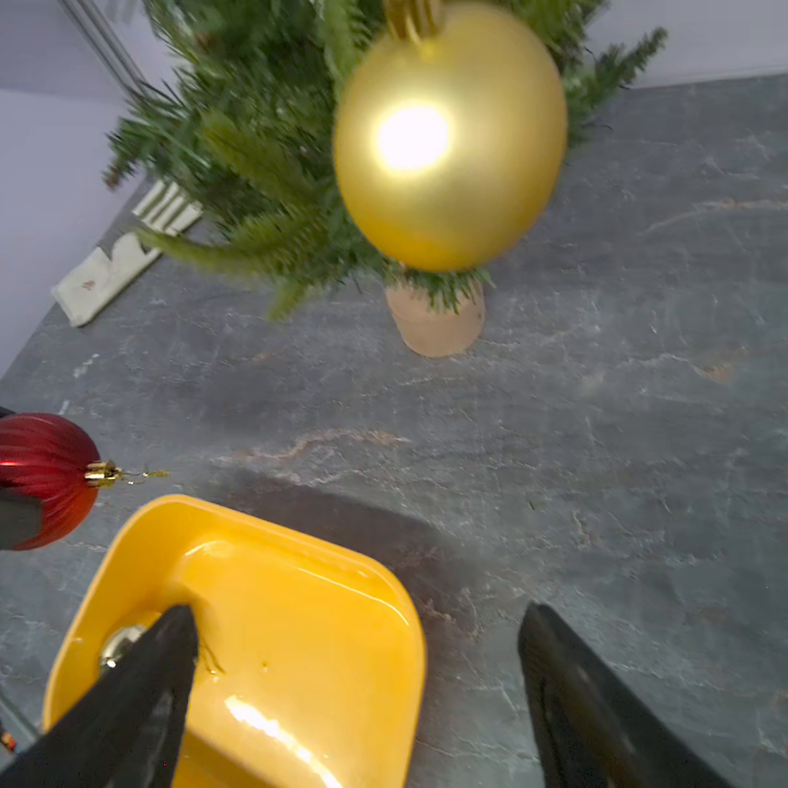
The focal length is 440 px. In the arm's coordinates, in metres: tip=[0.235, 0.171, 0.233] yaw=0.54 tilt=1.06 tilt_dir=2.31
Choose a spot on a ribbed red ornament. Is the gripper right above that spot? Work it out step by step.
Ribbed red ornament: at (27, 477)
Spot straight below the gripper: (479, 667)
Gap right in the picture ≈ -0.143 m
Gap up in the picture ≈ 0.054 m
Picture right, in the arm's axes = (cos(yaw), sin(yaw)) = (cos(0.54), sin(0.54)) = (0.858, 0.514)
Picture up, in the arm's axes = (-sin(yaw), cos(yaw)) = (-0.514, 0.858)
Move = gap right × picture right + gap up × picture up = -0.143 × (0.858, 0.514) + 0.054 × (-0.514, 0.858) = (-0.150, -0.027) m
Target = tip + move = (0.235, 0.171) + (-0.150, -0.027) = (0.085, 0.144) m
Distance to move = √((-0.150)² + (-0.027)²) = 0.152 m
Lined up (within 0.02 m)? 0.152 ≥ 0.02, so no
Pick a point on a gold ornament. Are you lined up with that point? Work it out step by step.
Gold ornament: at (450, 136)
Spot straight below the gripper: (479, 667)
Gap right in the picture ≈ 0.036 m (measured in the arm's xy plane; from this camera angle, the point appears left of the landing spot)
Gap up in the picture ≈ 0.086 m
Picture right, in the arm's axes = (cos(yaw), sin(yaw)) = (cos(0.54), sin(0.54)) = (0.858, 0.514)
Picture up, in the arm's axes = (-sin(yaw), cos(yaw)) = (-0.514, 0.858)
Move = gap right × picture right + gap up × picture up = 0.036 × (0.858, 0.514) + 0.086 × (-0.514, 0.858) = (-0.013, 0.092) m
Target = tip + move = (0.235, 0.171) + (-0.013, 0.092) = (0.222, 0.263) m
Distance to move = √((-0.013)² + 0.092²) = 0.093 m
Lined up (within 0.02 m)? 0.093 ≥ 0.02, so no
